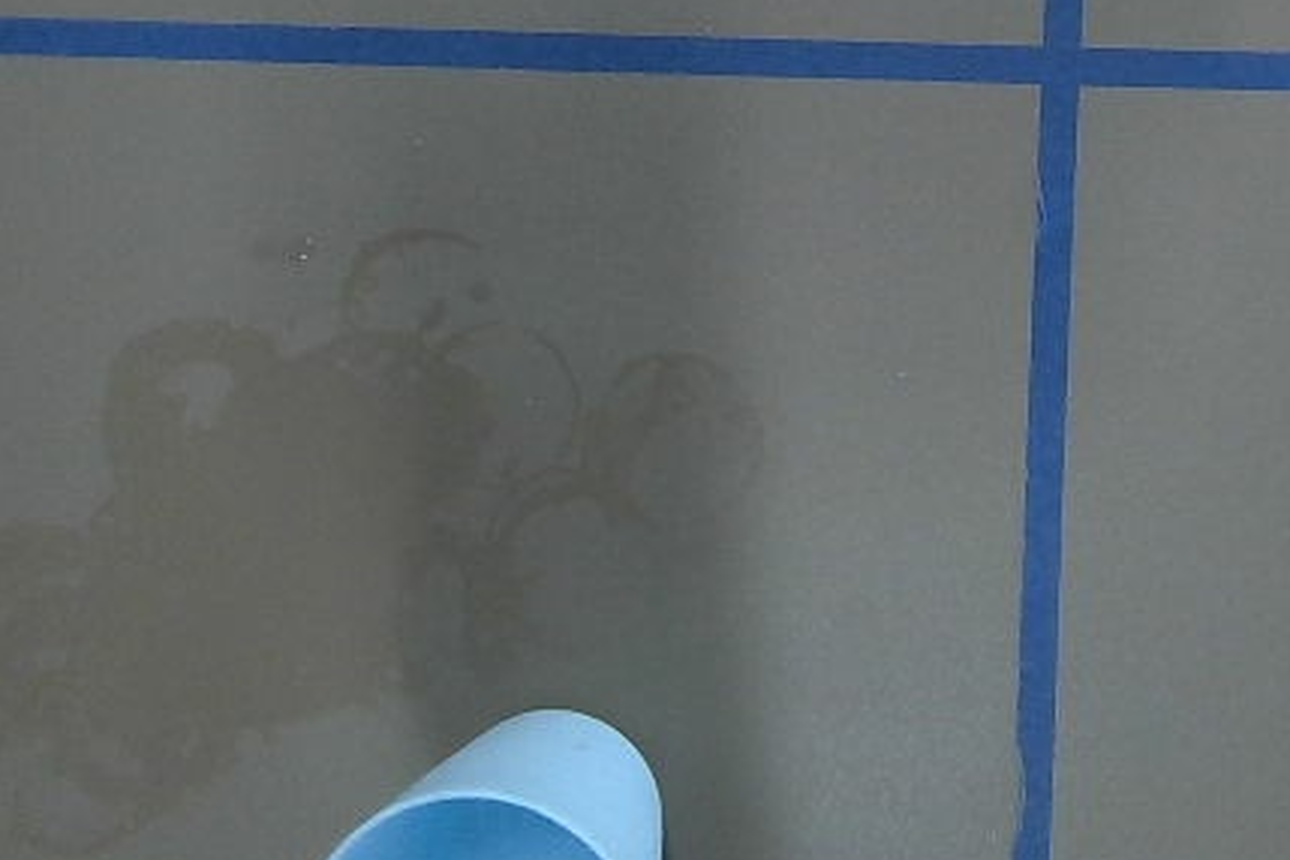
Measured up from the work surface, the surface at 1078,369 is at 0 mm.
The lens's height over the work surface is 366 mm.
